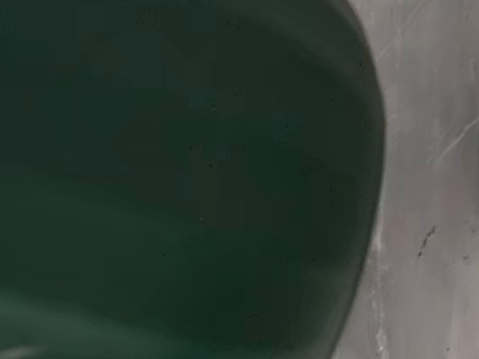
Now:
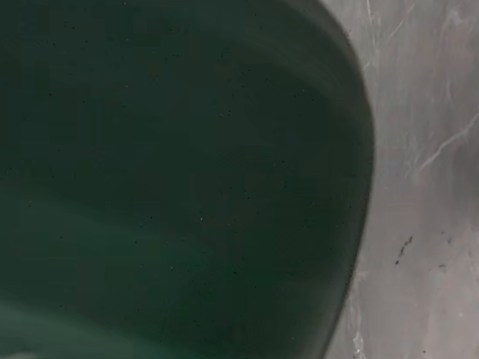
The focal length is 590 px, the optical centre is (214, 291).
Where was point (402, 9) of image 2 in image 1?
out of view
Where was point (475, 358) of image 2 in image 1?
out of view
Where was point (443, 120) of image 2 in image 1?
[467, 101]
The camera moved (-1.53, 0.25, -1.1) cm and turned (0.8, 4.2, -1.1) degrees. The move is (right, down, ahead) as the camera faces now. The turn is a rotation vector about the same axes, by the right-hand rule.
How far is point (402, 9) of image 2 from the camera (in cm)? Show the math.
Same point in image 1: out of view, so can't triangulate
Depth ~ 33.8 cm
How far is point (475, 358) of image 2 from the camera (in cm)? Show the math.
Same point in image 1: out of view, so can't triangulate
Depth ~ 24.5 cm
